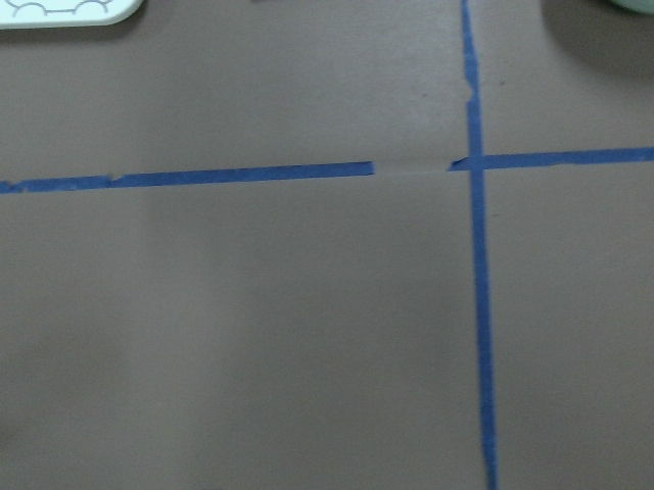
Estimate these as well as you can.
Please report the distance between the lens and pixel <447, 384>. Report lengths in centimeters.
About 31.8 cm

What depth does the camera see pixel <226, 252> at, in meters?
About 0.339 m

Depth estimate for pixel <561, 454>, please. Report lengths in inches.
About 12.1 in

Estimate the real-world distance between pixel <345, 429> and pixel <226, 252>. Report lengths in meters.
About 0.148 m

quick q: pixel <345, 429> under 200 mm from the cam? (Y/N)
N

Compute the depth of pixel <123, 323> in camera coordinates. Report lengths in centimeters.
About 33.9 cm

